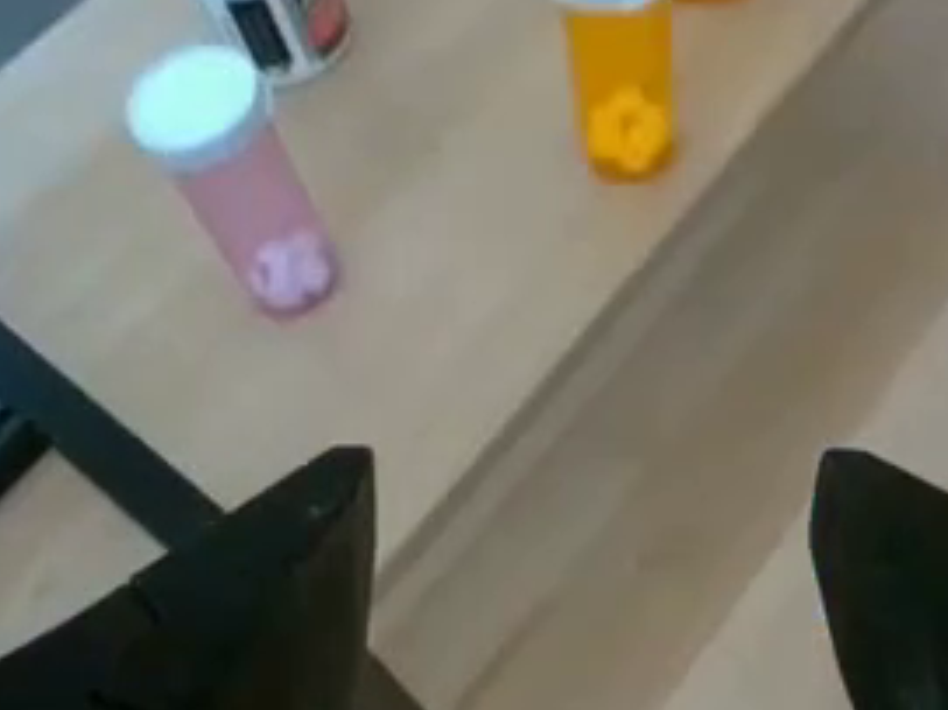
Q1. Toward which side of the image, left or right, must the round white cap at pixel (201, 106) move to be horizontally centred?
A) right B) left
A1. A) right

Q2. Is the measured width of the round white cap at pixel (201, 106) above 1.1 centimeters?
A) No B) Yes
A2. B) Yes

